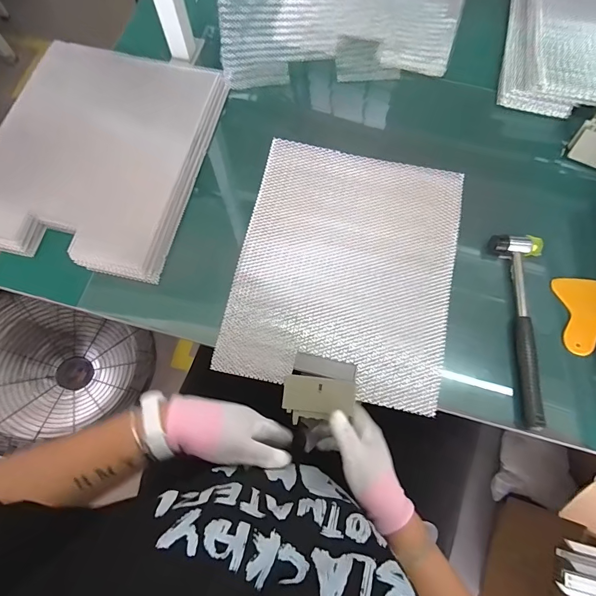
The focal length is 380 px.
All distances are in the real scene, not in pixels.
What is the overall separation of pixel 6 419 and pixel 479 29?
143.1 centimetres

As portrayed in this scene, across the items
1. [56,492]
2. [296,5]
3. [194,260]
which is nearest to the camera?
[56,492]

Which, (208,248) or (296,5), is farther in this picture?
(208,248)

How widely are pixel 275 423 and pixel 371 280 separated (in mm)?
217

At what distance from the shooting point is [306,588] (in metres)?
0.26

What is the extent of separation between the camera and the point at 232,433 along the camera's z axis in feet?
1.29

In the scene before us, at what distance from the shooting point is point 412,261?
50.1cm

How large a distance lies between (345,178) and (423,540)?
1.485 feet

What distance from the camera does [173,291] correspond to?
1006mm

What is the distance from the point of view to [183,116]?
0.62 metres

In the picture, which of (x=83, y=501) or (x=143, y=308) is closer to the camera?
(x=83, y=501)

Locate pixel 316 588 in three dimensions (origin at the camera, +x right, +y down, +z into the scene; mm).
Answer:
(13, 205, 265)

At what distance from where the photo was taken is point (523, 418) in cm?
43.9

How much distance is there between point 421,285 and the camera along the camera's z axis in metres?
0.49

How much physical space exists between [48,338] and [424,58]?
93.9 centimetres

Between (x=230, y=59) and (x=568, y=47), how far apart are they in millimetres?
495

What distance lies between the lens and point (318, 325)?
0.47m

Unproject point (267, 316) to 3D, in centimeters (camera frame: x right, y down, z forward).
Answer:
(-3.8, 2.3, 47.5)

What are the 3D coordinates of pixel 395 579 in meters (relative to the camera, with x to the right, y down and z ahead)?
(0.071, 0.206, 0.275)

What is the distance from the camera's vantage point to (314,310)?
47.9 centimetres

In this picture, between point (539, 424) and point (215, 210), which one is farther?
point (215, 210)

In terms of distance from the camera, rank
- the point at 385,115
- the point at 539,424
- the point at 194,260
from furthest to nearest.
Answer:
1. the point at 385,115
2. the point at 194,260
3. the point at 539,424

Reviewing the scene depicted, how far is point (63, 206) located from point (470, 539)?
1253 millimetres
